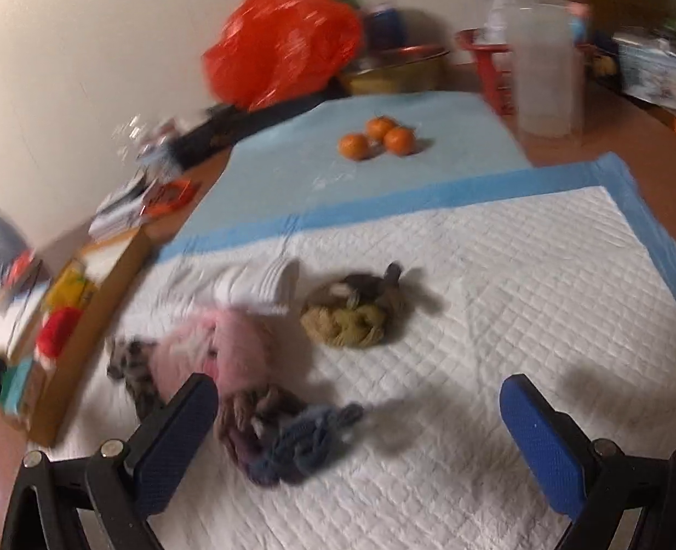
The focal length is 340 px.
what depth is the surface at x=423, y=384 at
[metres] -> 0.162
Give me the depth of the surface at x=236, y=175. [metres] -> 0.455
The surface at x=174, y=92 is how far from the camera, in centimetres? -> 70.8
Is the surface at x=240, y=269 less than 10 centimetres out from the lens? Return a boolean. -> false
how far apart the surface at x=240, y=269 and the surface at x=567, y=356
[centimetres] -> 18.9
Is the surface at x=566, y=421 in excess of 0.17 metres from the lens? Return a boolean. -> false
